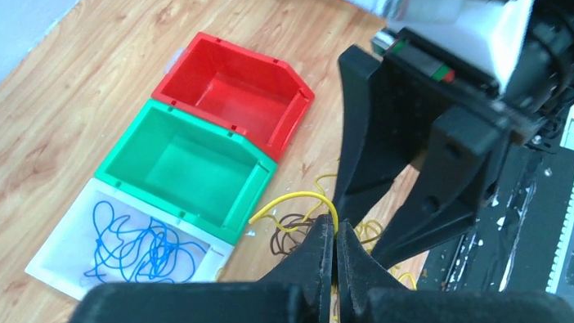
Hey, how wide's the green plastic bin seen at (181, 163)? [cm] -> 12 centimetres
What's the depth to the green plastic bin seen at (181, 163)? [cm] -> 51 centimetres
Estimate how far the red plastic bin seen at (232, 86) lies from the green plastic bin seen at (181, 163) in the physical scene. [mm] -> 145 millimetres
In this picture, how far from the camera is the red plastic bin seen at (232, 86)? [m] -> 0.55 metres
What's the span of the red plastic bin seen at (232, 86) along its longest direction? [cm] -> 18 centimetres
